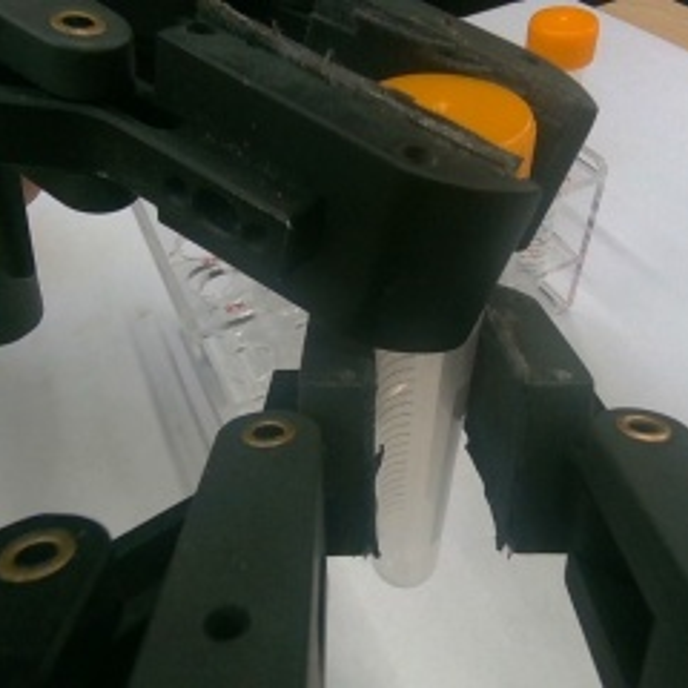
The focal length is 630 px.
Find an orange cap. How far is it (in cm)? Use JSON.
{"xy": [566, 35], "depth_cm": 18.1}
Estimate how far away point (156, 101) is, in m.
0.089
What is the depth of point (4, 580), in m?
0.055
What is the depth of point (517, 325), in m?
0.088
